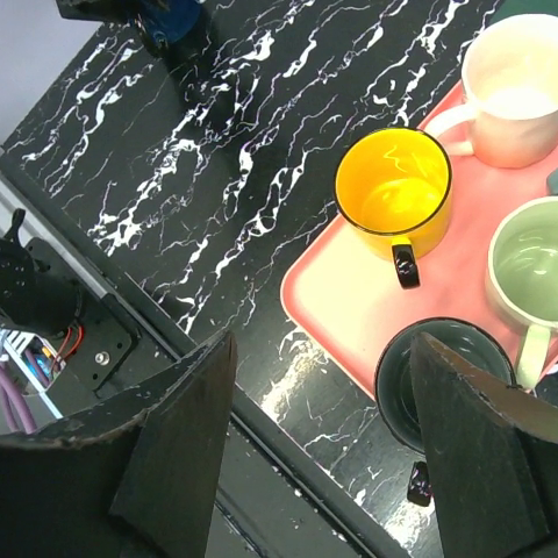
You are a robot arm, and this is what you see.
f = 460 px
the pink tray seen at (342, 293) ahead of fingertips along the gripper's axis = 18.0 cm.
Euclidean distance to the yellow mug from fingertips = 29.1 cm.
the pink tray sideways distance from gripper = Right by 1.6 cm.
